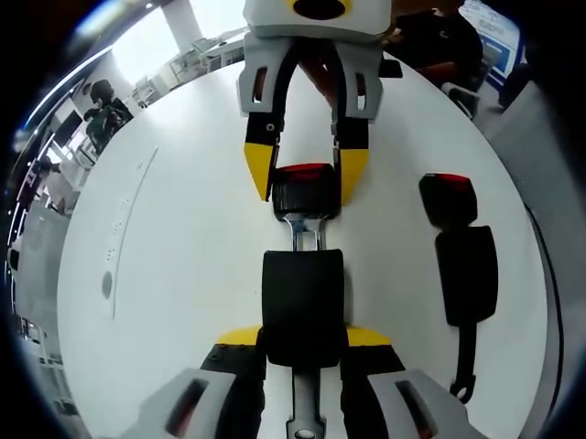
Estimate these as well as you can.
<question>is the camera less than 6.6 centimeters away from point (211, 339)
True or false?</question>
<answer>false</answer>
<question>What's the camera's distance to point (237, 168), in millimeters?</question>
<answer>192 millimeters</answer>
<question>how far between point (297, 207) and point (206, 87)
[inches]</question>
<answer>18.9 inches</answer>
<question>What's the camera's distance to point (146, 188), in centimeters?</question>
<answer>21.3 centimeters</answer>
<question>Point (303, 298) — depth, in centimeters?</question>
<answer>10.3 centimeters</answer>
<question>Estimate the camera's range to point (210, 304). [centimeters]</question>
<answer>14.0 centimeters</answer>
